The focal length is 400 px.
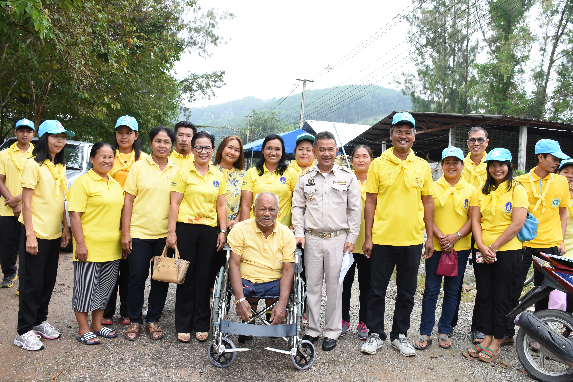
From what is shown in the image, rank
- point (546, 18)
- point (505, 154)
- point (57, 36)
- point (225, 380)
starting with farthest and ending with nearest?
point (546, 18) → point (57, 36) → point (505, 154) → point (225, 380)

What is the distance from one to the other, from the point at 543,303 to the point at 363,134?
50.6 ft

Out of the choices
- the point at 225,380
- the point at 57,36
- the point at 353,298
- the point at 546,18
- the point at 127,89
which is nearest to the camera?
the point at 225,380

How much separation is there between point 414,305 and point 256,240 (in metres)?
2.38

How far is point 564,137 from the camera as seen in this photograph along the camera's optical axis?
14153 mm

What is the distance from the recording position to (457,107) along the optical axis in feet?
93.4

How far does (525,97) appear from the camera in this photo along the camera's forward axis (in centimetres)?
2417

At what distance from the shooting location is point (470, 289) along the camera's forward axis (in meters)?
5.83

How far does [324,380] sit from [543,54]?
27597mm

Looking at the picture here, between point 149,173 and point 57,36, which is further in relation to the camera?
point 57,36

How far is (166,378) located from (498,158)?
3235 mm

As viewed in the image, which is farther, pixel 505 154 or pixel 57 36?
pixel 57 36

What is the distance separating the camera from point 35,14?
415 cm

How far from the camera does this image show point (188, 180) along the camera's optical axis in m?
3.62

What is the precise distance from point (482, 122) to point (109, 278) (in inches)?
523

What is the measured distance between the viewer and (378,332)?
362 centimetres

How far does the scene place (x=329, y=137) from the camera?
3.75 meters

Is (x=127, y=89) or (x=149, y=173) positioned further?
(x=127, y=89)

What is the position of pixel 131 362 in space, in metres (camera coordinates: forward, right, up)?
(3.16, -1.20, -1.33)

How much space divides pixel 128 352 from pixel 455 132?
14.2 meters

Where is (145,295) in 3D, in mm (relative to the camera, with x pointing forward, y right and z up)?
(4958, -1717, -1272)

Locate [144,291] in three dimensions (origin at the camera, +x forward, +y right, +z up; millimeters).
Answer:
(4175, -1454, -1028)

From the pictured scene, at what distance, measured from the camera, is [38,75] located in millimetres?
8598
